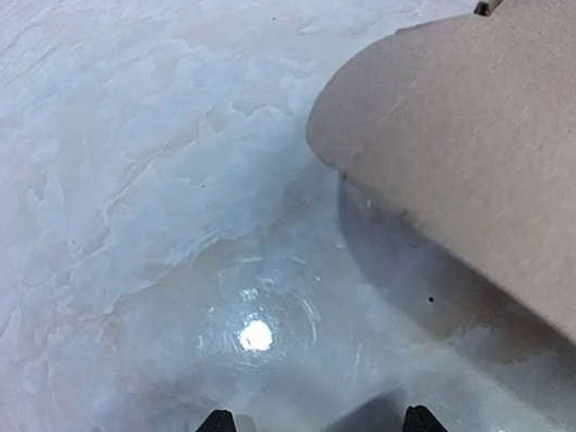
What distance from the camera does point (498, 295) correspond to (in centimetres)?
10.7

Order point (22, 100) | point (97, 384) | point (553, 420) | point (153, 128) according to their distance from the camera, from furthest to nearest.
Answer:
point (22, 100) > point (153, 128) > point (97, 384) > point (553, 420)

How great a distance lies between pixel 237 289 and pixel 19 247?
0.098 m

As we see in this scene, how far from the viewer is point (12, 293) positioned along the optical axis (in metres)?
0.125

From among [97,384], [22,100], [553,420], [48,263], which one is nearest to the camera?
[553,420]

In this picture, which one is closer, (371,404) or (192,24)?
(371,404)

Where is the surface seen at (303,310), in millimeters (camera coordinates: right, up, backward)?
(4, -28, -113)

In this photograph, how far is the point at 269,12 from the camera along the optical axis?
6.95 inches

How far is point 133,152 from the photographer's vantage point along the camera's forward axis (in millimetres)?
146

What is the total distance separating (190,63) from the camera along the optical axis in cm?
16.5

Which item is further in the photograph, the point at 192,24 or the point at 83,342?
the point at 192,24

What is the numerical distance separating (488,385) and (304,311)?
0.061 meters

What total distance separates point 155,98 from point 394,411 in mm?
151

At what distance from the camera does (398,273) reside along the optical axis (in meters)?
0.114

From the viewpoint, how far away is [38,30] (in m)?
0.208

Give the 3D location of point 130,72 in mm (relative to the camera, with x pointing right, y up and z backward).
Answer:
(-76, 69, -168)

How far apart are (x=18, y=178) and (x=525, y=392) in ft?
0.713

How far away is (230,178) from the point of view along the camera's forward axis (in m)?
0.135

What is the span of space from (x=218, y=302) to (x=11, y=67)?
0.215 metres

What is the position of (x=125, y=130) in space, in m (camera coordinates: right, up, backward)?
(-0.069, 0.036, -0.152)

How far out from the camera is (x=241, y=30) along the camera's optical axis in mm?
172

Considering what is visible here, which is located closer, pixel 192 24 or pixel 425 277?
pixel 425 277
